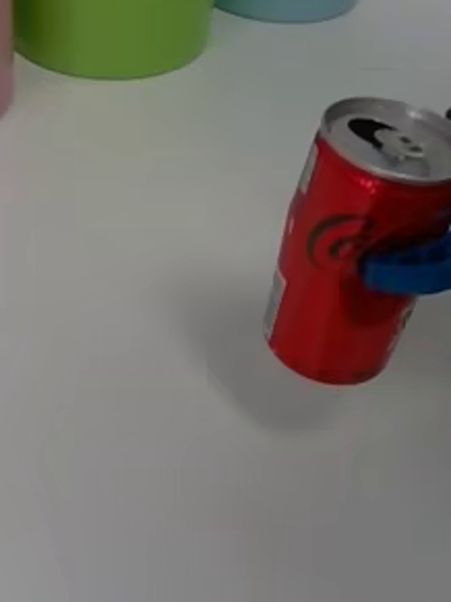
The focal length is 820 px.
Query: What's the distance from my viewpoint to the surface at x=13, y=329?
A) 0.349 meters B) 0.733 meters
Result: A)
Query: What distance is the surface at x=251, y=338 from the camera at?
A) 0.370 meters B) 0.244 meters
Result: A)
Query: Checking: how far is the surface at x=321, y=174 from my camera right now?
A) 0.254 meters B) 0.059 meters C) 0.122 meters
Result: A)
